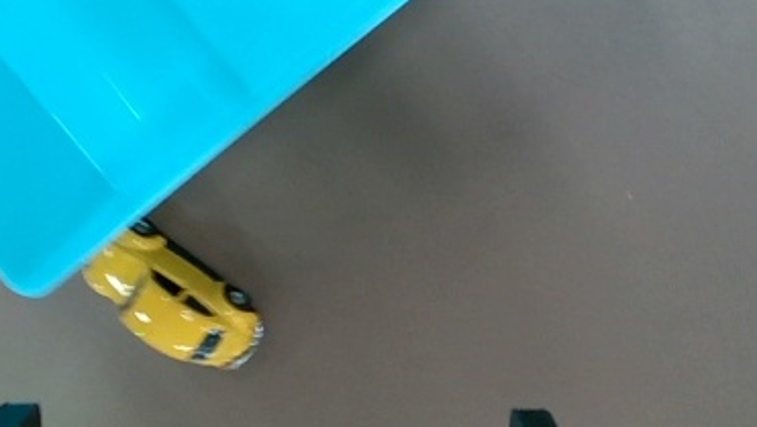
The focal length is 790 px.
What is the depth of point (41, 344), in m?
0.506
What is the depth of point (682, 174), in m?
0.393
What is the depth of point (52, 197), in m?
0.420
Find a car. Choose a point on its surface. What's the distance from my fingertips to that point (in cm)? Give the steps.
Where the fingertips would meet: pixel (279, 424), depth ≈ 16.4 cm
Car: pixel (174, 309), depth ≈ 43.6 cm
Ahead = object depth − fingertip depth = 43.6 − 16.4 = 27.2 cm
Right of the fingertips ≈ -7.5 cm
Down from the fingertips ≈ 3.9 cm
Total distance = √(ahead² + right² + down²) = √(27.2² + (-7.5)² + 3.9²) = 28.5 cm
